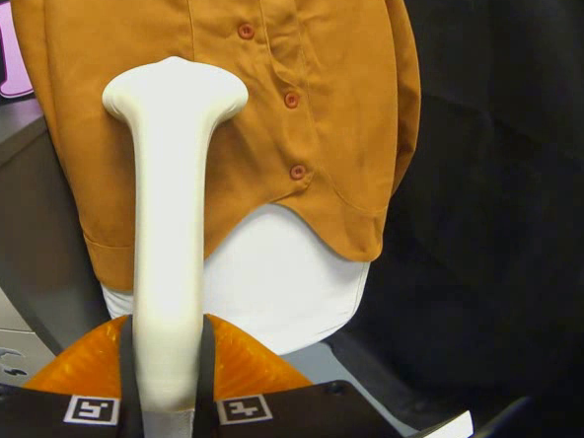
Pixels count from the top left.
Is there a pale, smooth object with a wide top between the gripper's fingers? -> Yes, a pale, smooth object with a wide top is between the gripper's fingers.
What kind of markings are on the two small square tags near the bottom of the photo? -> Blocky black-and-white patterns
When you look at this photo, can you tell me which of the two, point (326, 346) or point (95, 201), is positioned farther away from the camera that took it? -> point (326, 346)
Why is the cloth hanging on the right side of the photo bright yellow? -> The cloth on the right side is black, not bright yellow.
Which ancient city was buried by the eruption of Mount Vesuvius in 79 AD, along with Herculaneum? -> Pompeii
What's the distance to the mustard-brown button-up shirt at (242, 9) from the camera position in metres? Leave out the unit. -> 0.244
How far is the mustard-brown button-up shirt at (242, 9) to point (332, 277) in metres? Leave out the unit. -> 0.386
